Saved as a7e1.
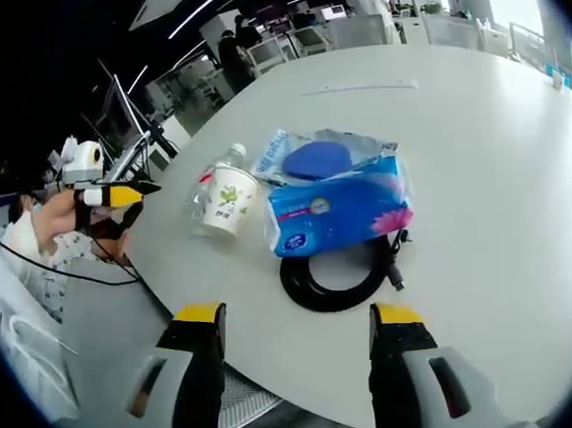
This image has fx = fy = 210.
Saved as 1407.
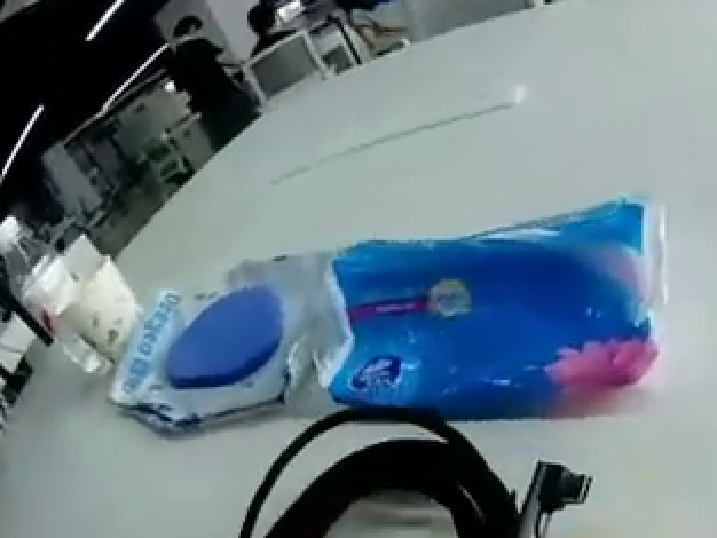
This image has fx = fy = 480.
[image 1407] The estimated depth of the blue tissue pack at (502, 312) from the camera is 7in.
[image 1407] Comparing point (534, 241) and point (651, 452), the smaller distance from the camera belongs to point (651, 452).
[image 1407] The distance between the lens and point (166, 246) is 25in.
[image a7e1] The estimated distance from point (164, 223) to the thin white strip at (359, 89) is 21in.
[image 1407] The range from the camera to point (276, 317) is 11in.
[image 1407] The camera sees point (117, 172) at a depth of 190in.
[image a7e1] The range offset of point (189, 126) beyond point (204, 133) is 129in.
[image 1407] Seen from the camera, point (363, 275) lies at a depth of 8in.
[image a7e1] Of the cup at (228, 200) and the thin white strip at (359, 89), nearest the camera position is the cup.
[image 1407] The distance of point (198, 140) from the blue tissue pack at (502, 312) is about 178in.
